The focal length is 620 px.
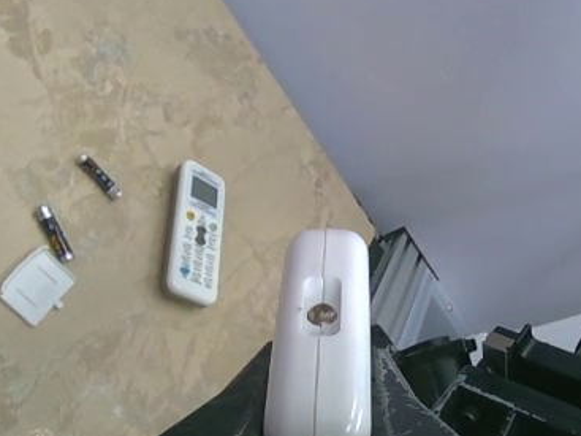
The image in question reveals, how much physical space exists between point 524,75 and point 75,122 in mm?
482

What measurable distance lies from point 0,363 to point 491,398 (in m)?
0.327

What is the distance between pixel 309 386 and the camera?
0.314ft

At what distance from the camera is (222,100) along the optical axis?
2.220ft

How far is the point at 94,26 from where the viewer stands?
1.889 feet

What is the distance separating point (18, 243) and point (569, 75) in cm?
57.9

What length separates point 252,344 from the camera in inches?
22.47

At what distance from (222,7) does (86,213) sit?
14.11 inches

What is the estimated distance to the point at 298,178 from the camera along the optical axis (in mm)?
731

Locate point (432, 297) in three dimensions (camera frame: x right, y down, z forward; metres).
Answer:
(0.203, 0.113, 0.860)

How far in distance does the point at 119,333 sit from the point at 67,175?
0.419 feet

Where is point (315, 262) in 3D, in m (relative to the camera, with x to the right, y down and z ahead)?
(0.005, 0.008, 0.116)

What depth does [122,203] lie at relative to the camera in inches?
20.59

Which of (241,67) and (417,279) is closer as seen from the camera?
(241,67)

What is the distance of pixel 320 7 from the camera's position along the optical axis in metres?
0.753

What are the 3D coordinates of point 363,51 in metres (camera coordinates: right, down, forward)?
(0.090, -0.202, 0.758)

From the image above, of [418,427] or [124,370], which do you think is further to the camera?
[124,370]

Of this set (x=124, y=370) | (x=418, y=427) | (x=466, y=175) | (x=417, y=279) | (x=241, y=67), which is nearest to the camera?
(x=418, y=427)

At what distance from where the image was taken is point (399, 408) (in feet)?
0.313

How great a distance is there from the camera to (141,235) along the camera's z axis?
1.721ft

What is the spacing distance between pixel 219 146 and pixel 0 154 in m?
0.227

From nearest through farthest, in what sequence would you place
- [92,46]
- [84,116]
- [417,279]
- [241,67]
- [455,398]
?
[455,398] < [84,116] < [92,46] < [241,67] < [417,279]

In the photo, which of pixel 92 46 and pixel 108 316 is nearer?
pixel 108 316
